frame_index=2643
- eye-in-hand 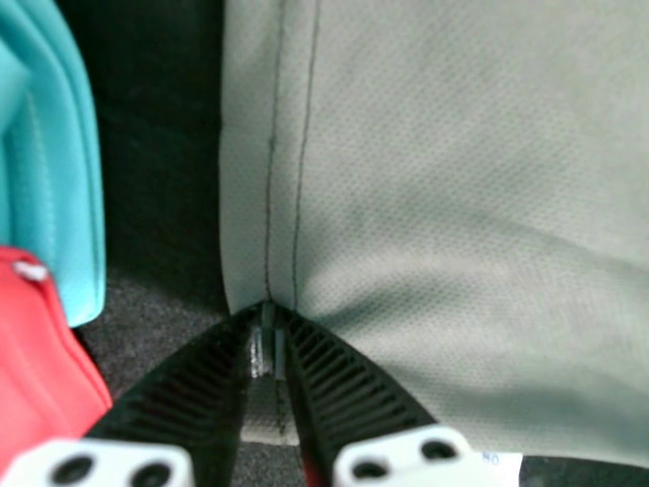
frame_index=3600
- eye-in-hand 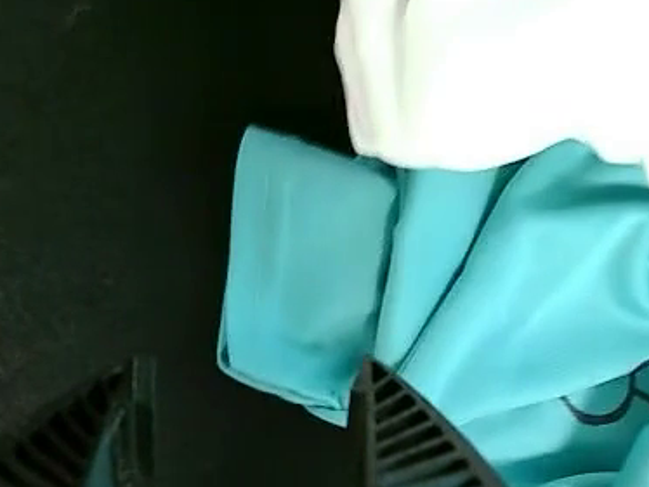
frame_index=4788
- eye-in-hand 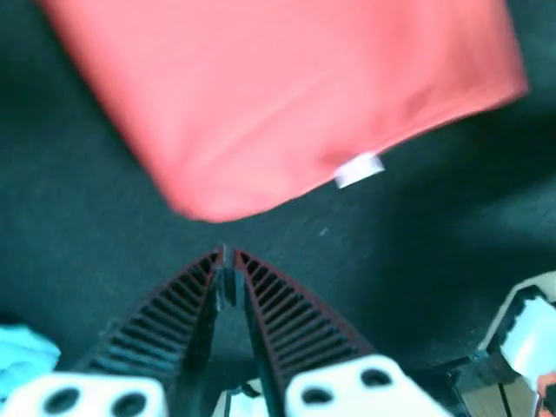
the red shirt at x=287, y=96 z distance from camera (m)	0.199
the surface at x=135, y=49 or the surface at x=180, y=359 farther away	surface at x=135, y=49
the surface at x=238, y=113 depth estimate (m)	0.201
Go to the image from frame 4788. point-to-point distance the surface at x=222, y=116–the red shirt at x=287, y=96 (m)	0.034
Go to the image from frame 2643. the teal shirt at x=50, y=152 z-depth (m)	0.109
